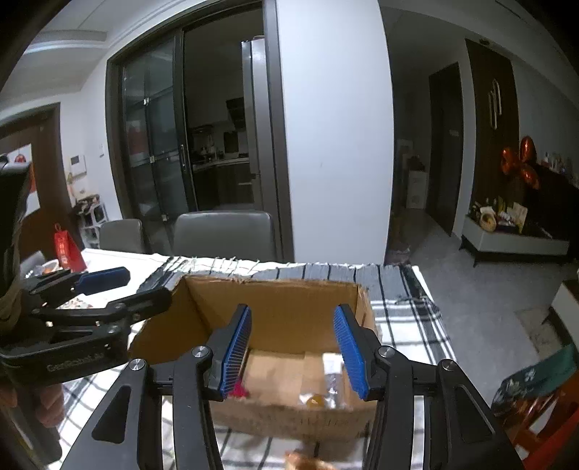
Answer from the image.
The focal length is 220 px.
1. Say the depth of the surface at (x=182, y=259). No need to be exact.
The surface at (x=182, y=259) sits about 2 feet away.
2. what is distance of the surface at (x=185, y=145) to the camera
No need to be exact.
4 feet or so.
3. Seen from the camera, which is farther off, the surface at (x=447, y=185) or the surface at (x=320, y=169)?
That's the surface at (x=447, y=185).
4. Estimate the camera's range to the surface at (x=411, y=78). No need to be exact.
Its depth is about 7 feet.
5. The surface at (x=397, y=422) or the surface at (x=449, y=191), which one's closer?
Pretty sure it's the surface at (x=397, y=422).
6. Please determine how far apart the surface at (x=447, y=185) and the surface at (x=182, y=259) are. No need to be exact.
Estimated: 9 feet.
